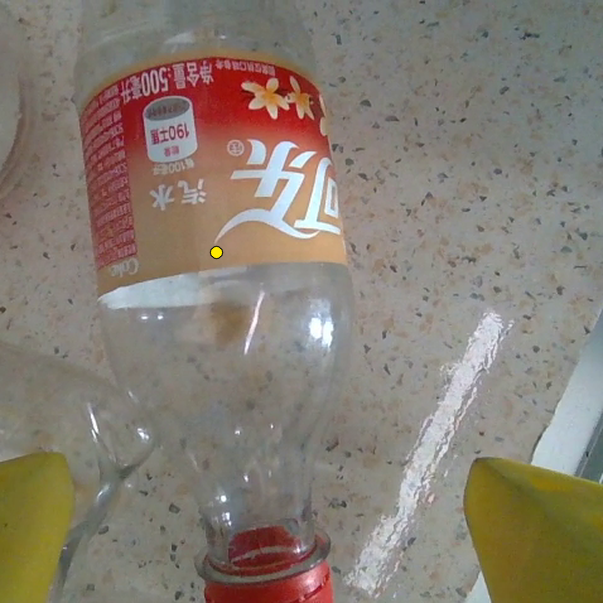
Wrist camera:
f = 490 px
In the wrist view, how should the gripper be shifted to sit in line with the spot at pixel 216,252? Move 1.0 cm left and 3.8 cm up to align with the spot at pixel 216,252.
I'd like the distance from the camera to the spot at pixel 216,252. Approximately 9.4 cm.
